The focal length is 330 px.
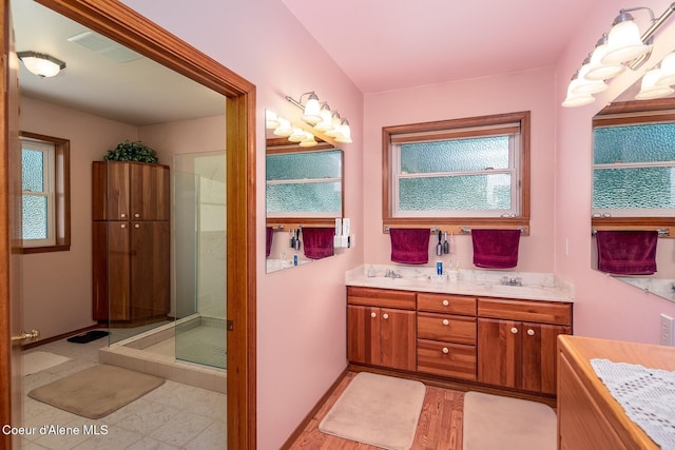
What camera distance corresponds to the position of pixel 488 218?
2.81 m

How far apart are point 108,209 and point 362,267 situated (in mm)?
2912

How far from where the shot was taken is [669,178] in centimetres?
120

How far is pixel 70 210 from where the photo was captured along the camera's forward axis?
11.9 feet

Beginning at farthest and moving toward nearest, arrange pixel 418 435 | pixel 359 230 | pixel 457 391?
pixel 359 230 > pixel 457 391 > pixel 418 435

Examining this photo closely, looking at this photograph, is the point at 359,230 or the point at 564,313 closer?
the point at 564,313

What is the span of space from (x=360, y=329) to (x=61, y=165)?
361cm

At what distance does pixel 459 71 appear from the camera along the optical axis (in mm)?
2697

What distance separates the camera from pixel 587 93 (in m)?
1.69

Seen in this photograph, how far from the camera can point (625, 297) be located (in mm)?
1542

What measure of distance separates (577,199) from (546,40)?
1110 mm

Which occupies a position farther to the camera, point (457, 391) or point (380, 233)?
point (380, 233)

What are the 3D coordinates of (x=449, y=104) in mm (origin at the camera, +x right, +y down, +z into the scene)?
(995, -1065, 2906)

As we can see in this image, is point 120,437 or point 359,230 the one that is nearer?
point 120,437

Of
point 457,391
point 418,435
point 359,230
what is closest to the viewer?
point 418,435

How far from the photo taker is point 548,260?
8.76ft

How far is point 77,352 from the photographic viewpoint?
10.5ft

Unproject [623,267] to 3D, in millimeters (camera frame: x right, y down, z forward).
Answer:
(1363, 201, 1562)

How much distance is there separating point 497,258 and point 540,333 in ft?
2.05

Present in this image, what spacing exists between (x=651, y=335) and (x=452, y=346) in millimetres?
1362

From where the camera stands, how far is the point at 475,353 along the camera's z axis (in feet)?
8.16

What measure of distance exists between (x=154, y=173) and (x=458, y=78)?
3.46 metres

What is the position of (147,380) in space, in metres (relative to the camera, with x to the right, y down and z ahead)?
(-1.55, 1.27, 2.67)
